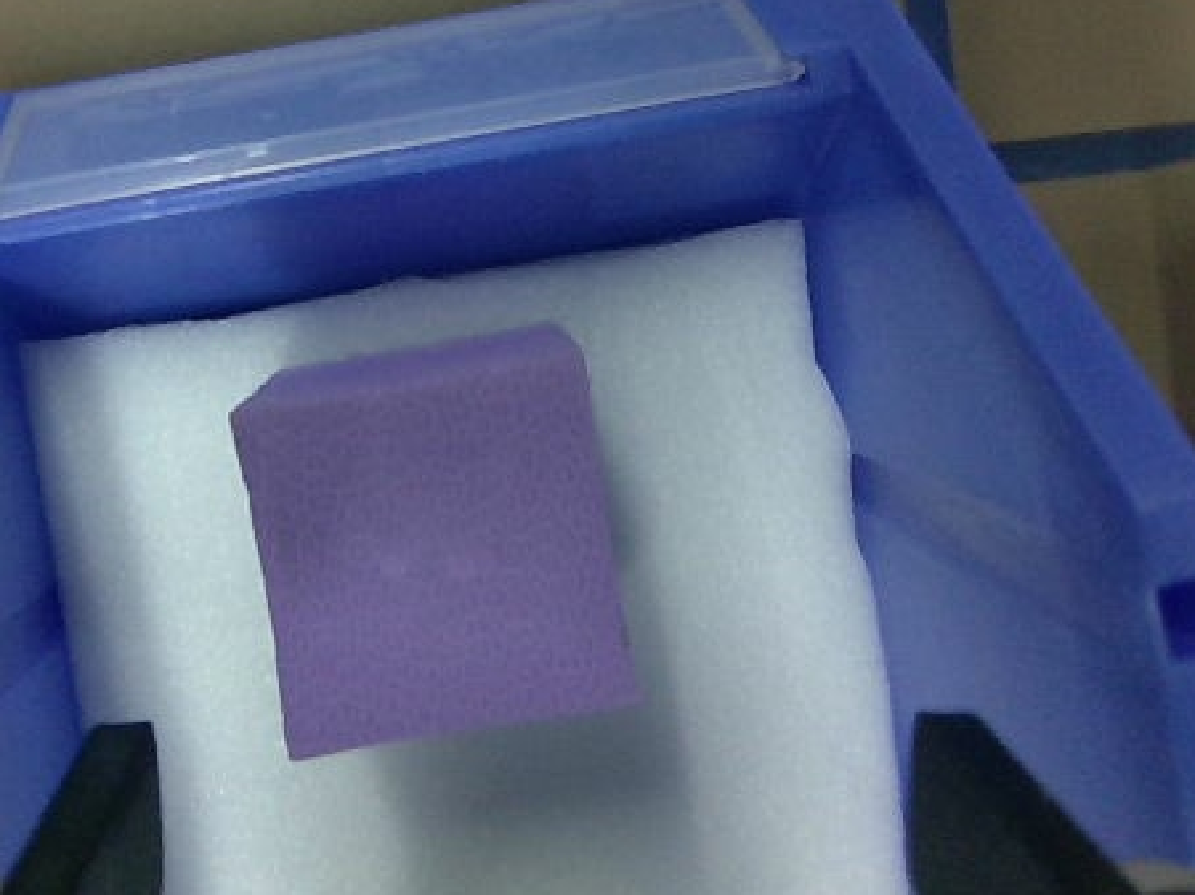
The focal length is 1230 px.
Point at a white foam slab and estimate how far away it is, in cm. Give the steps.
Location: (726, 808)
Endpoints: (83, 701), (867, 576)
Apparent span = √((867 - 83)² + (701 - 576)²) = 794 px
Physical span ≈ 16.7 cm
Depth = focal length · physical span / apparent span = 1230 · 16.7 / 794 = 25.9 cm
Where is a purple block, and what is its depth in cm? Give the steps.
Location: (426, 484)
Endpoints: (263, 571), (606, 512)
Apparent span = √((606 - 263)² + (571 - 512)²) = 348 px
Physical span ≈ 5.9 cm
Depth = focal length · physical span / apparent span = 1230 · 5.9 / 348 = 20.9 cm
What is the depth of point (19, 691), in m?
0.237
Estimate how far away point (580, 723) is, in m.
0.260
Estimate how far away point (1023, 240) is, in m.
0.186
